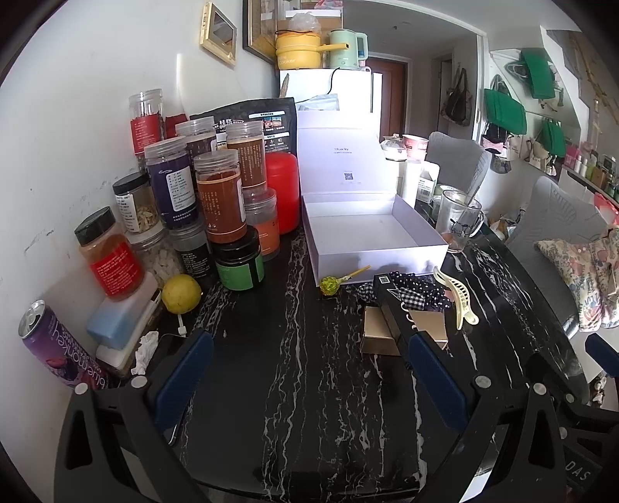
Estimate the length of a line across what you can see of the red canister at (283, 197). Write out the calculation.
Physical span ≈ 15.9 cm
Edge pixels: (281, 152), (285, 233)
Span in pixels = √((285 − 281)² + (233 − 152)²) = 81 px
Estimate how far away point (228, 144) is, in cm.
31.0
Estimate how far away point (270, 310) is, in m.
0.321
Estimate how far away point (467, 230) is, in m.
0.382
